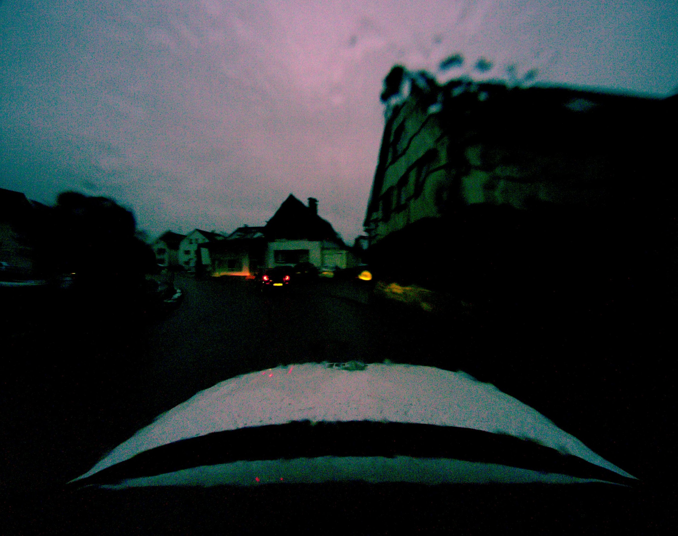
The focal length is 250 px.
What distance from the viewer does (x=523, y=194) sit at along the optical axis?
263 inches

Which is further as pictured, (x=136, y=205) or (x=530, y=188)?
(x=136, y=205)

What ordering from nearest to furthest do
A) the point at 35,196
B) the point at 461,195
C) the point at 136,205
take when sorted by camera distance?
1. the point at 461,195
2. the point at 35,196
3. the point at 136,205

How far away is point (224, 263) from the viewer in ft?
112

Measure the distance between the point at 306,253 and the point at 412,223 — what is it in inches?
857

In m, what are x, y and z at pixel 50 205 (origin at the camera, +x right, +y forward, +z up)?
(-9.03, 7.80, 1.86)

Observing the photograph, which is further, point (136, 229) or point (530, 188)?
point (136, 229)

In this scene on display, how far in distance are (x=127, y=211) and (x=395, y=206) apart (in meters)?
10.2

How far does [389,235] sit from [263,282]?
26.2 feet

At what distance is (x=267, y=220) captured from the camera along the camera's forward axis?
2977 cm

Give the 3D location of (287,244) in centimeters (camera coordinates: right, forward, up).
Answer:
(-664, 2992, 260)

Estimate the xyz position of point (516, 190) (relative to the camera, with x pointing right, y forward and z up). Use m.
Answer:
(4.54, 6.68, 1.96)

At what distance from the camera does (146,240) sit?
30.7ft

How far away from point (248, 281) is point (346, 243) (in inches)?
532

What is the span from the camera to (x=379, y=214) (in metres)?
13.0

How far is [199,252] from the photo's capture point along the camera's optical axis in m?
37.6

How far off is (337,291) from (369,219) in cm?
1402

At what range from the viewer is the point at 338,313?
27.3 feet

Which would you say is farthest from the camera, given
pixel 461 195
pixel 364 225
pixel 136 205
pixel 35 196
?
pixel 364 225

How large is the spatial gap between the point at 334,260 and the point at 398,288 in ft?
62.6

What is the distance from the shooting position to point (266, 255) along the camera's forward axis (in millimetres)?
30428

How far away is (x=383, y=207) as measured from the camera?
498 inches
